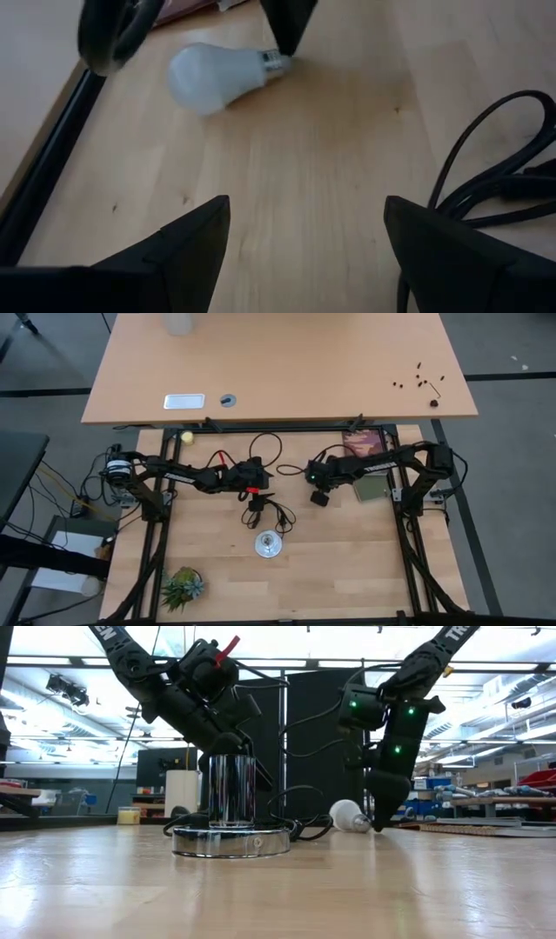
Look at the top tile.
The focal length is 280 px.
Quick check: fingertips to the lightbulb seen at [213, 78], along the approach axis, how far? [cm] 14.8 cm
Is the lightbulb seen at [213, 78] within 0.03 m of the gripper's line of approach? nope
